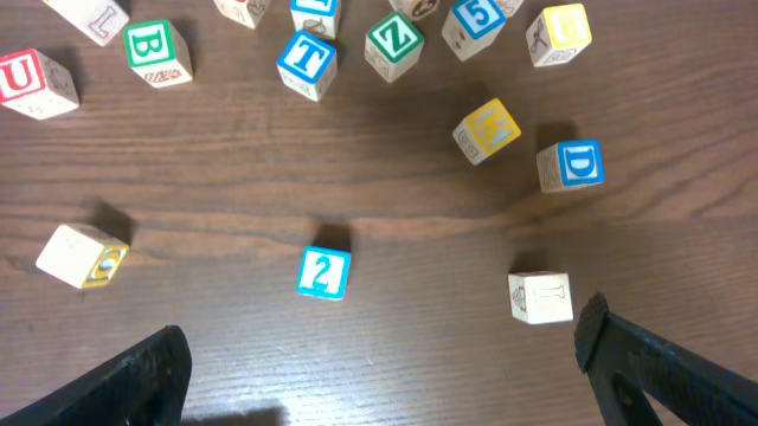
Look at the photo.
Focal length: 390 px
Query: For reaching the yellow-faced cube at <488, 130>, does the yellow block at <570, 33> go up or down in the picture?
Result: down
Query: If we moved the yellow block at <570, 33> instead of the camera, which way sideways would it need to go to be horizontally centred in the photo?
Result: left
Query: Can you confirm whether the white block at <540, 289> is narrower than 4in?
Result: yes
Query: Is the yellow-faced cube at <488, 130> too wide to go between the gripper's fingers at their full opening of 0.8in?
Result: yes
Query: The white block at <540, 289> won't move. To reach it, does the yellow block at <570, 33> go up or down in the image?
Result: down
